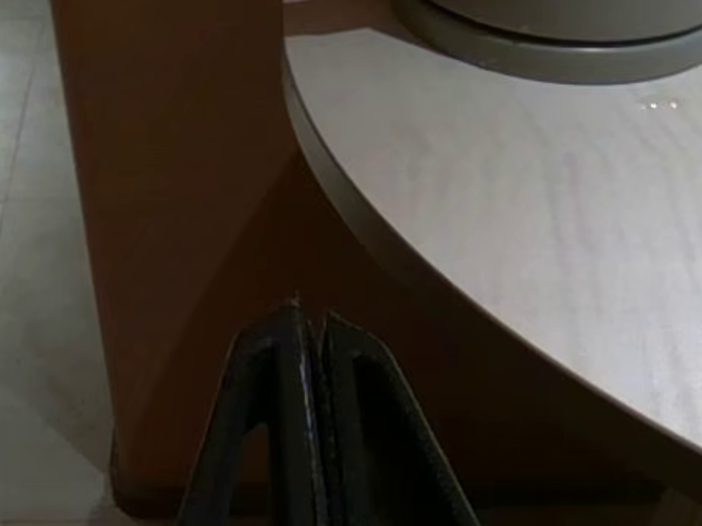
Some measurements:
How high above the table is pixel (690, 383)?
0.0 cm
